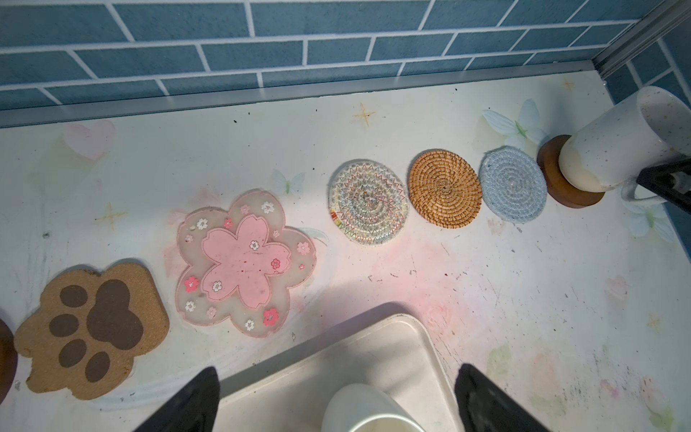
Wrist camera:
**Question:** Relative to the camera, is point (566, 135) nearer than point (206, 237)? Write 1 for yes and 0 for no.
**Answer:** 0

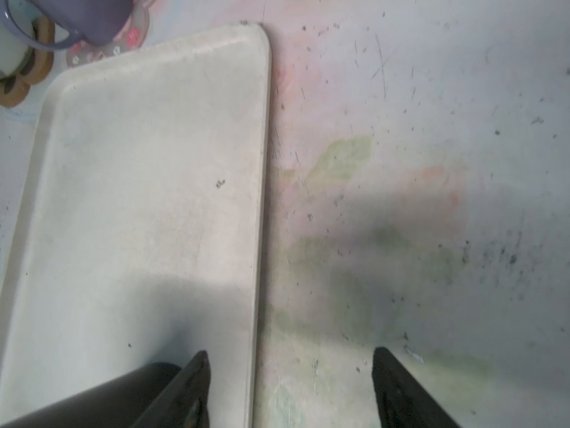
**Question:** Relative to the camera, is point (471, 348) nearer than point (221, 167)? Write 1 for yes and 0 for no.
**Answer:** 1

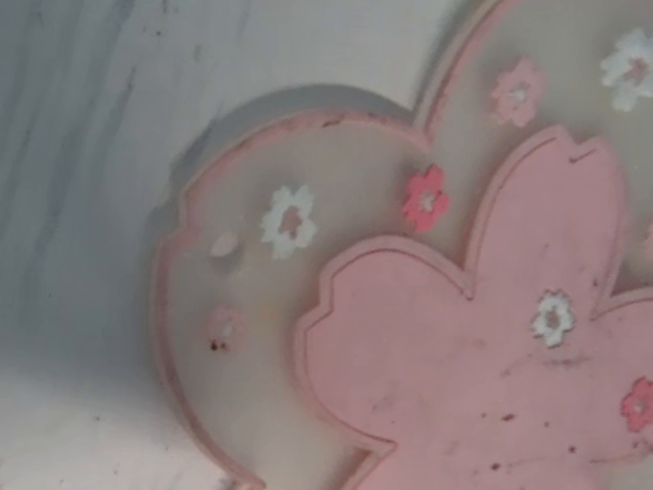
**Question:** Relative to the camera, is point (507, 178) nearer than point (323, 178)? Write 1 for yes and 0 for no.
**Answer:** 0

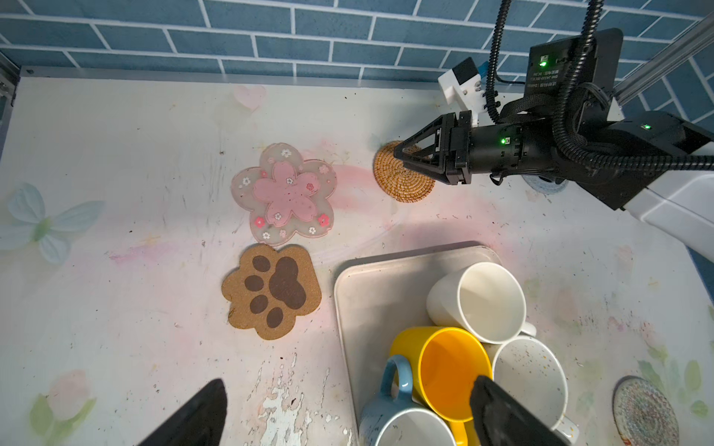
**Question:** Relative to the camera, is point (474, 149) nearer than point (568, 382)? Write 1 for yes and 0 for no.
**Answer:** 1

